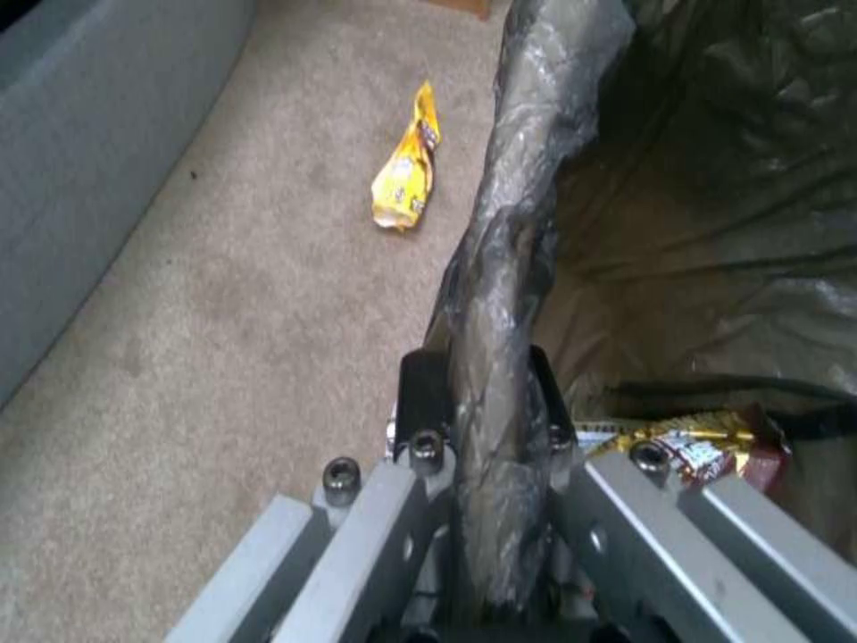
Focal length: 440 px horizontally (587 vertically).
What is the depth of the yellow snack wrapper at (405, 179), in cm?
64.9
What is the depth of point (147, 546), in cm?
41.3
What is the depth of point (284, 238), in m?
0.589
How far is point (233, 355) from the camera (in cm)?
50.5
